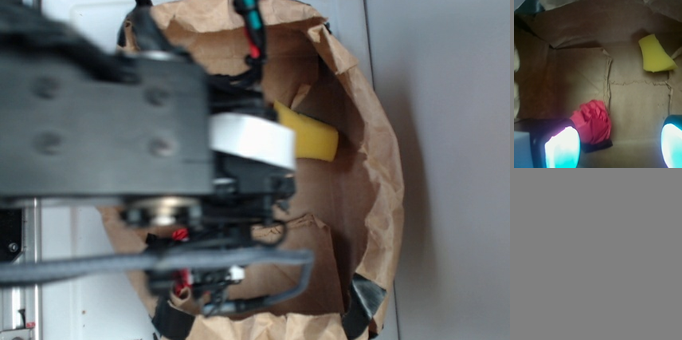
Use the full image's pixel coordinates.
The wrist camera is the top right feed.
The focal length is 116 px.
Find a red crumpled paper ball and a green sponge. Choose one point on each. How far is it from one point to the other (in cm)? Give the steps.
Red crumpled paper ball: pixel (593, 120), depth ≈ 13.7 cm
Green sponge: pixel (655, 53), depth ≈ 16.7 cm
Difference across the image ≈ 12.2 cm
Depth difference = 16.7 - 13.7 = 3.0 cm
Total distance = √(difference across the image² + depth difference²) = √(12.2² + 3.0²) = 12.6 cm
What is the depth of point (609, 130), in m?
0.150
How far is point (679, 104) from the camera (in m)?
0.188
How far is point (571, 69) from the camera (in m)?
0.200
